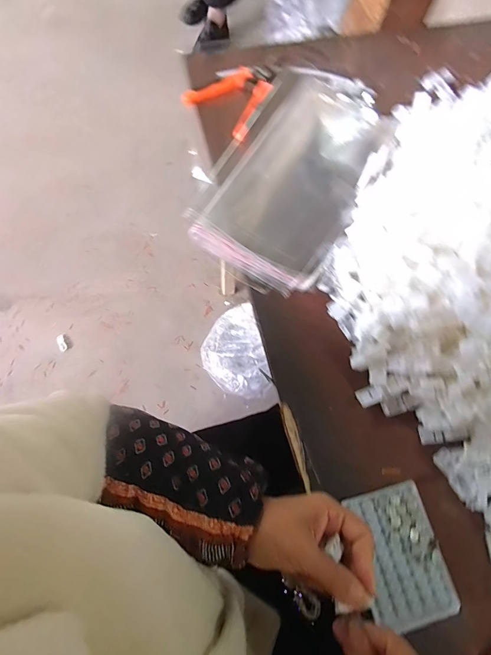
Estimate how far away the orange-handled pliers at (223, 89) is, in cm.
58.8
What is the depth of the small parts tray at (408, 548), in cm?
38.3
